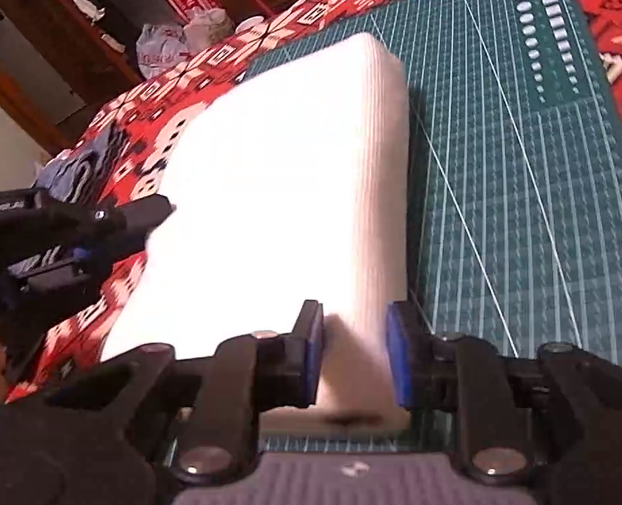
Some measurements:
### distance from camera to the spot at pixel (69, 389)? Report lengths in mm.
~75 millimeters.

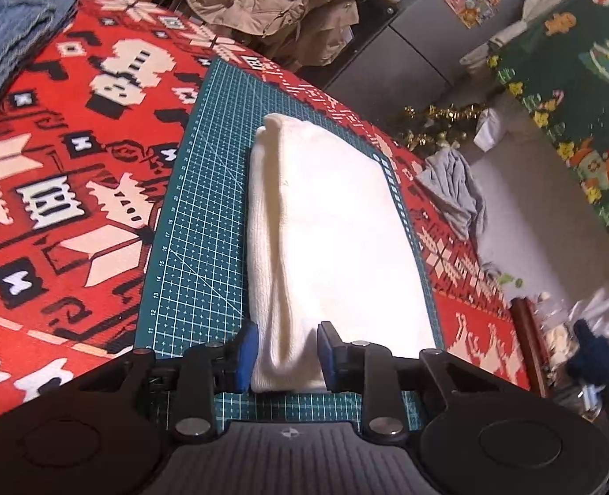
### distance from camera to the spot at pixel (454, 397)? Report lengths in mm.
~69 millimeters.

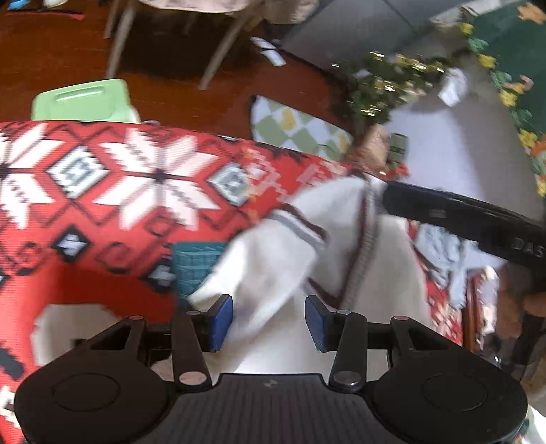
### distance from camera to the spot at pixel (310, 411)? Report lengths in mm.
~47 millimeters.

